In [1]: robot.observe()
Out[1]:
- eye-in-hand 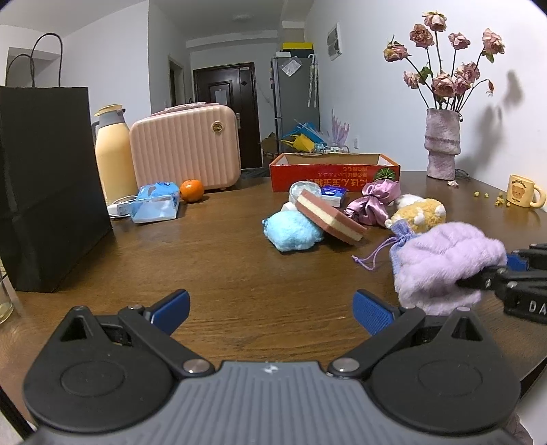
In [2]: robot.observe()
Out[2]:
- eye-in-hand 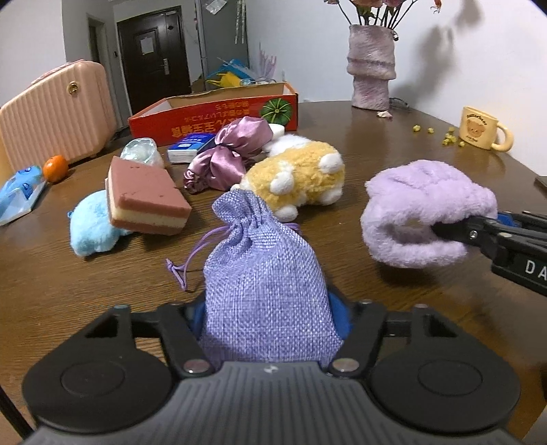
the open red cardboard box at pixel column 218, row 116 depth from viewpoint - 42.7 cm.
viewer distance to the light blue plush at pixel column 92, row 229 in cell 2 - 20.2 cm.
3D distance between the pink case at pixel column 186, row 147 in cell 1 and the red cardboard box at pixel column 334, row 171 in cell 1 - 39.0 cm.
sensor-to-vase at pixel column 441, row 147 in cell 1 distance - 67.8 cm.
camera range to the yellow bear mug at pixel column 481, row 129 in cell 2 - 38.4 cm.
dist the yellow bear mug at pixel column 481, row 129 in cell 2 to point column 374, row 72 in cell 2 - 30.2 cm.
